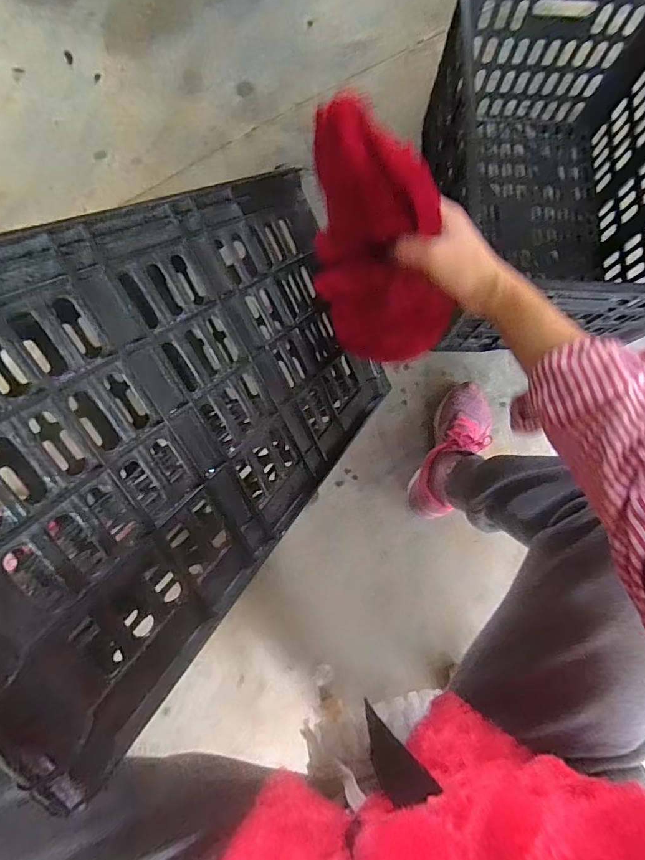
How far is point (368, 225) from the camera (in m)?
0.38
